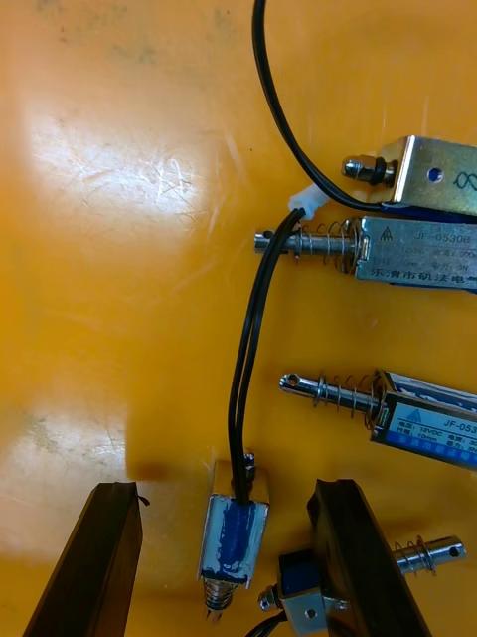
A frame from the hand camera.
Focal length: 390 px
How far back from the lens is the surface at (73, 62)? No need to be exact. 9 centimeters
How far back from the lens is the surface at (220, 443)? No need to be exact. 11 centimeters
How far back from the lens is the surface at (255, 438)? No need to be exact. 11 centimeters
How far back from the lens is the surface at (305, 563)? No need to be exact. 11 centimeters
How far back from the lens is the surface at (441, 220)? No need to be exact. 8 centimeters
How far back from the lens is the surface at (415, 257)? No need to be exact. 8 centimeters
